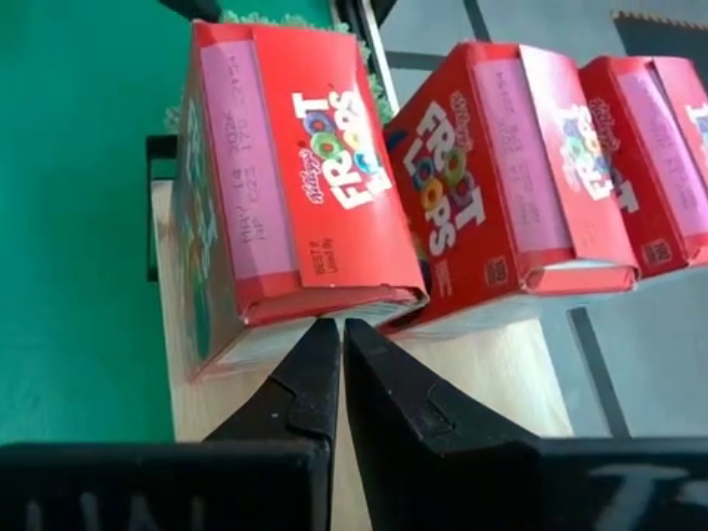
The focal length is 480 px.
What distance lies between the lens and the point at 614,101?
0.160 m

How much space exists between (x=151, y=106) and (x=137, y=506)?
404 millimetres

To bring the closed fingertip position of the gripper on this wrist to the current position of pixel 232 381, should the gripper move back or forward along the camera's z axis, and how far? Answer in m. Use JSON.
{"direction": "forward", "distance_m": 0.090}

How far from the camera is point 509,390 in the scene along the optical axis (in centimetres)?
25.2

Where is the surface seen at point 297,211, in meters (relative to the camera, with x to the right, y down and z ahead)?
(-0.012, -0.011, 0.096)

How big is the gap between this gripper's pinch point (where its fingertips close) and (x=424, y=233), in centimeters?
5.7

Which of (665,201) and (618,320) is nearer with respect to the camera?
(665,201)

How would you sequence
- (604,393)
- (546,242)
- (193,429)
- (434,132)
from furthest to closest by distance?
(604,393)
(193,429)
(434,132)
(546,242)

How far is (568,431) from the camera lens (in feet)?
0.844

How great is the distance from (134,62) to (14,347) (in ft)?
0.807

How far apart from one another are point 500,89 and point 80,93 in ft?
1.159

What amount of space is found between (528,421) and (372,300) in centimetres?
18.7

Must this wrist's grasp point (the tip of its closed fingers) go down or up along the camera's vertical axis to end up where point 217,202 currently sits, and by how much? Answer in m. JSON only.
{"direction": "up", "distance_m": 0.031}

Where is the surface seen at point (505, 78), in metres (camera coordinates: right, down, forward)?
(0.040, -0.050, 0.132)

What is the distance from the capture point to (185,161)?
13.1 cm

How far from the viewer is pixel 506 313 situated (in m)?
0.156

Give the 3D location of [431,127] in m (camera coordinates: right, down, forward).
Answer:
(0.023, -0.042, 0.150)

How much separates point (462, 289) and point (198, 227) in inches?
2.89

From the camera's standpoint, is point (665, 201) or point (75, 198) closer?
point (665, 201)

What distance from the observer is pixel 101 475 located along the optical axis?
34 mm

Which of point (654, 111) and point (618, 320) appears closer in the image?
point (654, 111)

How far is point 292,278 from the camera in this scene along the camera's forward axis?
93mm

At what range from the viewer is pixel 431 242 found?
0.494ft

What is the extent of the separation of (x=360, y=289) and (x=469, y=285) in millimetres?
48

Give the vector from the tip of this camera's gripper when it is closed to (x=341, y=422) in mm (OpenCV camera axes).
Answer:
(-5, 51, 104)

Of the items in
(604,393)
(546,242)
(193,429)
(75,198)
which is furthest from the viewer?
(604,393)

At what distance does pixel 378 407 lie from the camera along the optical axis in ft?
0.251
